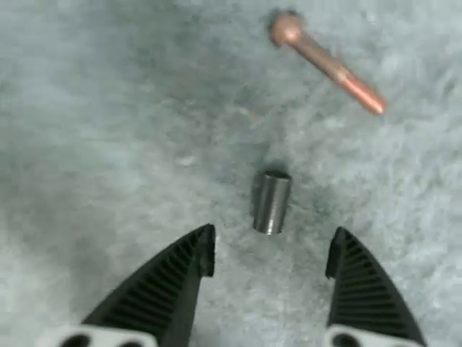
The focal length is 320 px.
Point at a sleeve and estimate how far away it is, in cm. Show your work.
Pixel: (272, 202)
Edges: (267, 234), (277, 171)
Size in pixels = √((277 − 267)² + (234 − 171)²) = 64 px
Real size ≈ 3.6 cm
Distance = focal length × real size / size in pixels = 320 × 3.6 / 64 = 18.0 cm
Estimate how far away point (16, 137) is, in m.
0.217
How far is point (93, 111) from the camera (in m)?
0.201
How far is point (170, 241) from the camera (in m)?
0.204
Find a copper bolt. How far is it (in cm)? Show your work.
Pixel: (325, 64)
Edges: (274, 17), (369, 111)
Size in pixels = √((369 − 274)² + (111 − 17)²) = 134 px
Real size ≈ 6.9 cm
Distance = focal length × real size / size in pixels = 320 × 6.9 / 134 = 16.5 cm
